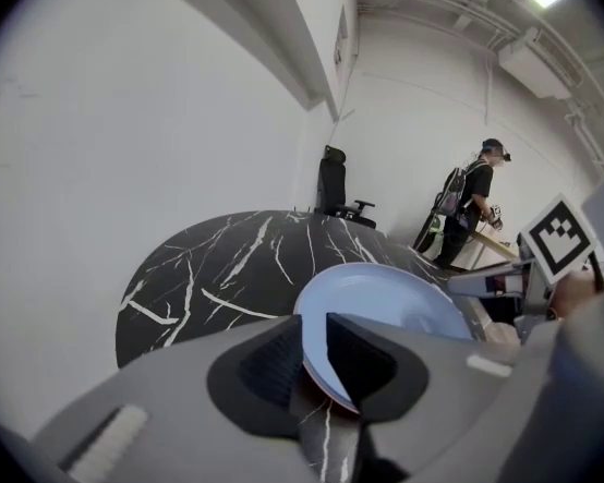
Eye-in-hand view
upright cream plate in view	N
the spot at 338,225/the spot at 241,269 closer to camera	the spot at 241,269
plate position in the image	385,302
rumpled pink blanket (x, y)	not in this picture
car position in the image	not in the image
